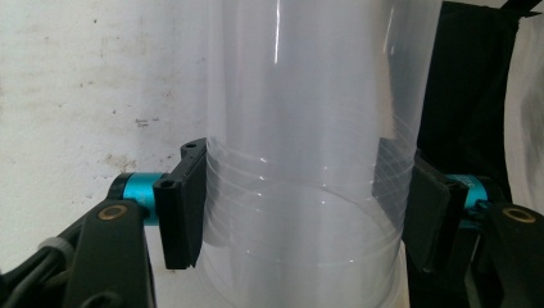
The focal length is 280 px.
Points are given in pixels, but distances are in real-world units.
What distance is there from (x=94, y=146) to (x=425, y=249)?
0.20 meters

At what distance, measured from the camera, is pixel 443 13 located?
32.4 cm

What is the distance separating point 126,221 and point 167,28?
0.579 ft

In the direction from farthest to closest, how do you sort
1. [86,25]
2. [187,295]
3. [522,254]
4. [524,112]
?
[524,112] > [86,25] > [187,295] > [522,254]

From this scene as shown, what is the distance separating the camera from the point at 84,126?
18.9 cm

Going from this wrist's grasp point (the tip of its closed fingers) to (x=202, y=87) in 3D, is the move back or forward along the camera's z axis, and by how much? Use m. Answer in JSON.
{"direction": "forward", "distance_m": 0.079}

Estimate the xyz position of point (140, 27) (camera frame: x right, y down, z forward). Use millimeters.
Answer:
(-94, -91, 198)

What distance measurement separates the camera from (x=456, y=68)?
0.31 metres

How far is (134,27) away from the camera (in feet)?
0.65

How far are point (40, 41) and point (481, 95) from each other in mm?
416

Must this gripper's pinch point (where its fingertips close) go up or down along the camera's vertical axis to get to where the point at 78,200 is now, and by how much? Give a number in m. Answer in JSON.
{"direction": "down", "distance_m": 0.024}

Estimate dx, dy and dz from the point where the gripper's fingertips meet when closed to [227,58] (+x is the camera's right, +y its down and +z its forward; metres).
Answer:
(-0.040, -0.073, 0.077)

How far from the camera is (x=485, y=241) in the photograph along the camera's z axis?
6.3 cm

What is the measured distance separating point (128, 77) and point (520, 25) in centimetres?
40.0

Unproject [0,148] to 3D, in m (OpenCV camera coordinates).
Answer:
(-0.183, -0.004, 0.187)

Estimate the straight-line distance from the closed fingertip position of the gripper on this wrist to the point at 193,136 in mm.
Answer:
100

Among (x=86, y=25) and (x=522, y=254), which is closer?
(x=522, y=254)

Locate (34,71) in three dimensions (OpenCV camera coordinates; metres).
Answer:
(-0.167, -0.058, 0.193)

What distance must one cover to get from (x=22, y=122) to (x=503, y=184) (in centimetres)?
44.4

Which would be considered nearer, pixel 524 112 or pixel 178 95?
pixel 178 95

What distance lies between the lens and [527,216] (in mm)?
63

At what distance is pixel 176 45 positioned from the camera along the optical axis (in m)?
0.20

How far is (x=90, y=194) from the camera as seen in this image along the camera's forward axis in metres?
0.18

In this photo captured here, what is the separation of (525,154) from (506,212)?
314mm

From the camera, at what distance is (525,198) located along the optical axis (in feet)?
0.96

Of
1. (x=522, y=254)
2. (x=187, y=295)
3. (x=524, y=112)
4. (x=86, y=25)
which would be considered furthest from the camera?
(x=524, y=112)

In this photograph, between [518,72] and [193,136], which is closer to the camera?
[193,136]
